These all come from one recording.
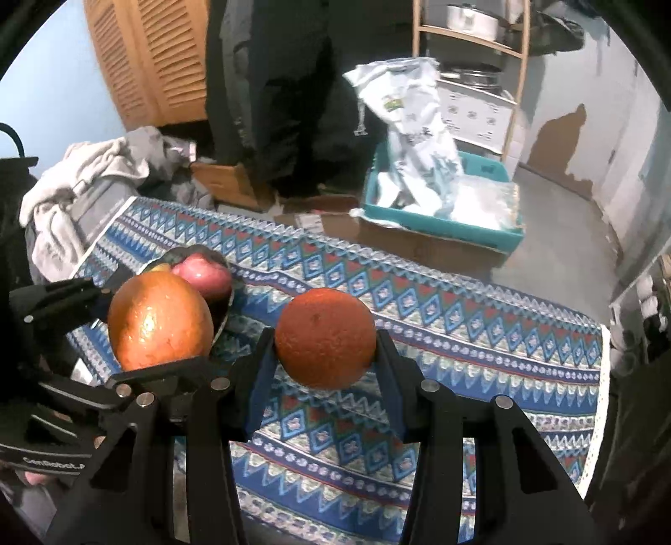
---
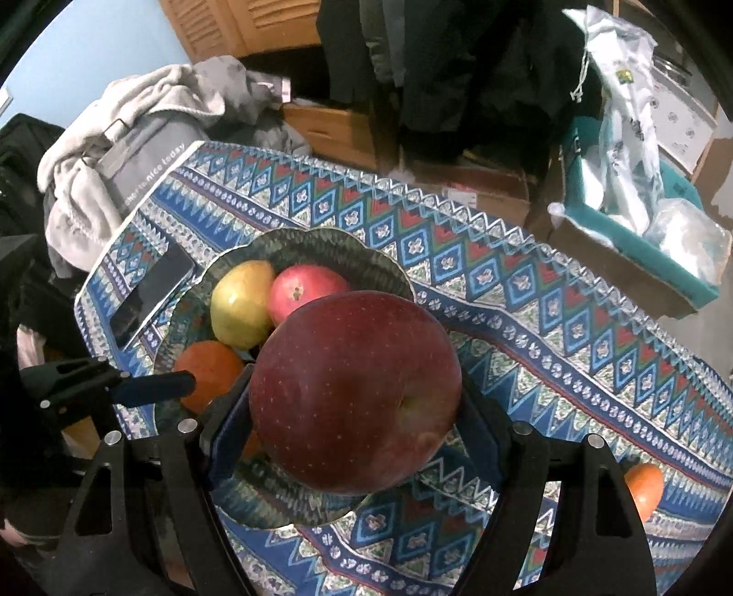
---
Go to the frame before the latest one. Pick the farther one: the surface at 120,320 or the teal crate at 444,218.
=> the teal crate at 444,218
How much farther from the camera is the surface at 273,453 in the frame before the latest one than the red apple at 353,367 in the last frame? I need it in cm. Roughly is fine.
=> 17 centimetres
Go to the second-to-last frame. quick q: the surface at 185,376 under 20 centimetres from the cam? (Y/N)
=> Y
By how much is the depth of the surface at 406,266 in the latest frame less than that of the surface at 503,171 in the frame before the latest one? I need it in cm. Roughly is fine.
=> 26 centimetres
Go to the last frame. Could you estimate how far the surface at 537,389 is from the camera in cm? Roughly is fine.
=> roughly 17 centimetres
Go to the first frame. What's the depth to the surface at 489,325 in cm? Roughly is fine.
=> roughly 31 centimetres
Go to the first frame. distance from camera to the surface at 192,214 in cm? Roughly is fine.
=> roughly 49 centimetres
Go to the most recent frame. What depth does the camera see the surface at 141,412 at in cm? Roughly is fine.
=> roughly 22 centimetres
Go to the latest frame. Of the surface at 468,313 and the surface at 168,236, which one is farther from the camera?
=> the surface at 168,236
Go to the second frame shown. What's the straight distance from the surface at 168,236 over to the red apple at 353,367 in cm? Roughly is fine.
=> roughly 40 centimetres
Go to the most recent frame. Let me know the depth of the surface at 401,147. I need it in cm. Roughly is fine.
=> roughly 73 centimetres
